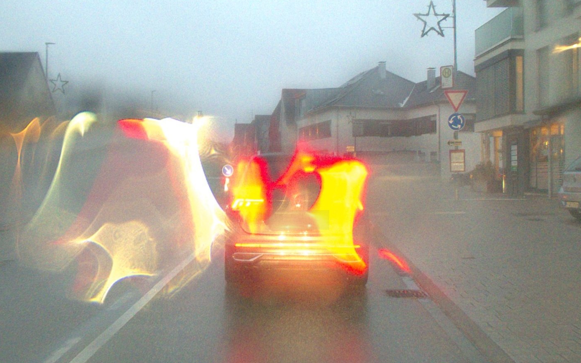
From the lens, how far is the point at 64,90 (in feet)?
134

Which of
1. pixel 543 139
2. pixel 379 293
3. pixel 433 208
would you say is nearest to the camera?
pixel 379 293

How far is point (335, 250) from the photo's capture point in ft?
25.0

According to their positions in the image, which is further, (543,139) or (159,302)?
(543,139)

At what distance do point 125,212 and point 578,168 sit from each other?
38.4 ft

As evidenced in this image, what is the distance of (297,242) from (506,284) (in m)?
2.70

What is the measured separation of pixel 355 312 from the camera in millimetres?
7137

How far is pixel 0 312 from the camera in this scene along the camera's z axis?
21.8 ft

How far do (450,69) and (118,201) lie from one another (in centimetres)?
1249

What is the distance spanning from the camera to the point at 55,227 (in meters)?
14.7

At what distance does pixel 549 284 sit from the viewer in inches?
317

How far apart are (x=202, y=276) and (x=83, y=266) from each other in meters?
2.16

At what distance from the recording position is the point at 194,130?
83.4ft

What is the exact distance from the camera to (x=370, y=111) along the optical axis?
7007cm

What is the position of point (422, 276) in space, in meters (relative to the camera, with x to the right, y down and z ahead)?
(1.79, 1.23, 9.13)

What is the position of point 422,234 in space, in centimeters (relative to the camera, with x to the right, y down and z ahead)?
(269, 103, 1379)

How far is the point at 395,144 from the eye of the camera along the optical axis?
70.9 metres

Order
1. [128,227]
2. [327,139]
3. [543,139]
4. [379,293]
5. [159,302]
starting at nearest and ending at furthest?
1. [159,302]
2. [379,293]
3. [128,227]
4. [543,139]
5. [327,139]

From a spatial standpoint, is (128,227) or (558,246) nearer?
(558,246)

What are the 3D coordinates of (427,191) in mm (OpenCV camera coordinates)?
(4759, 328, 23376)

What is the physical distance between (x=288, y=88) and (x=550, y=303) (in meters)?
3.57

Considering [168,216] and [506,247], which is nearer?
[506,247]

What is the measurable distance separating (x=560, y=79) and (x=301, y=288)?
21652 mm
